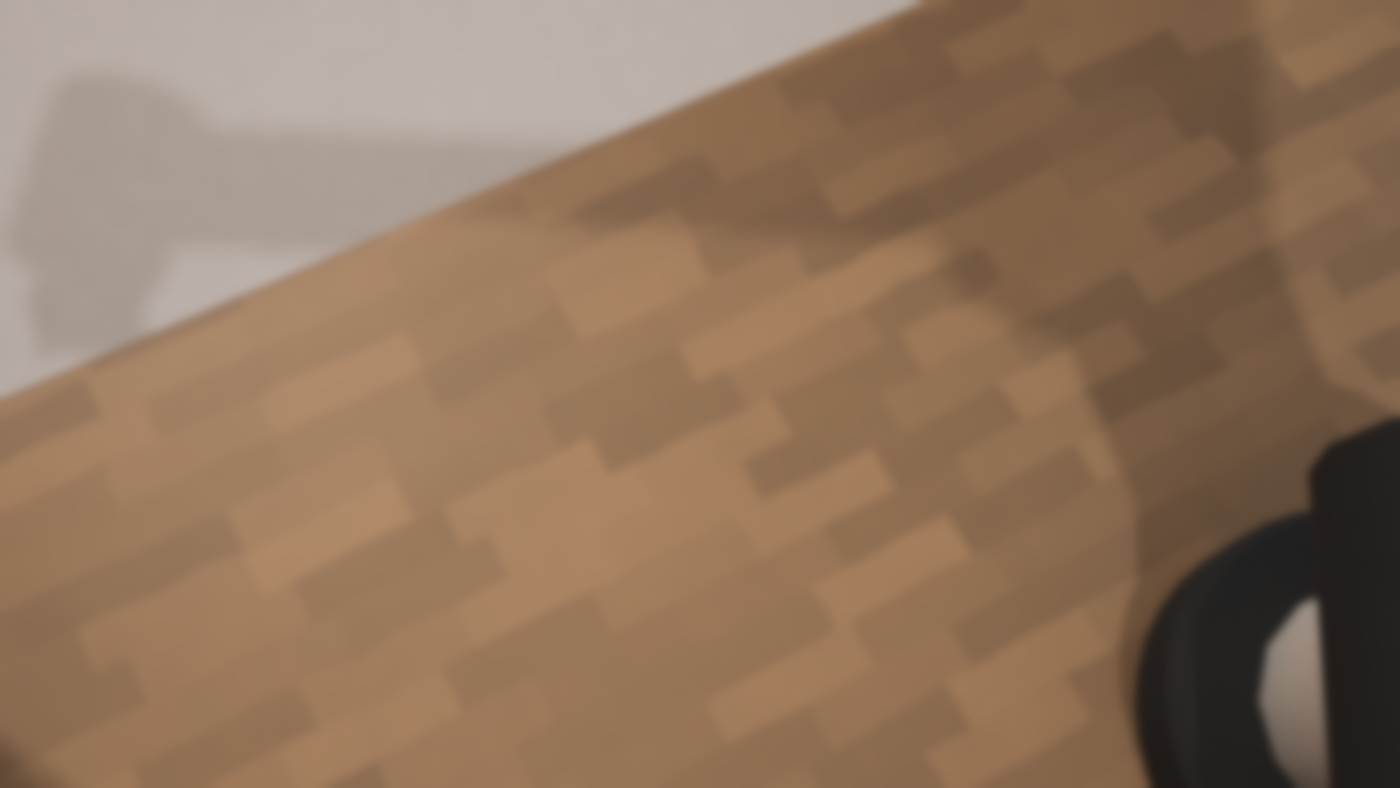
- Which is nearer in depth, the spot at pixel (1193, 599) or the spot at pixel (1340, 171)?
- The spot at pixel (1193, 599).
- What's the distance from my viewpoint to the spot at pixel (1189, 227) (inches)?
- 19.9 inches.
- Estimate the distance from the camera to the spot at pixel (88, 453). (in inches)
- 17.7 inches.
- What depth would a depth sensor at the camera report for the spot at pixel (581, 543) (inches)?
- 17.6 inches.
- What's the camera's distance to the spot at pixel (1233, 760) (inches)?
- 15.8 inches.
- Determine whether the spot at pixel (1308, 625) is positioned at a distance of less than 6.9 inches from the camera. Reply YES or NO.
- NO.
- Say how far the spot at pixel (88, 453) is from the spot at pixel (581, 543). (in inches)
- 6.4 inches.
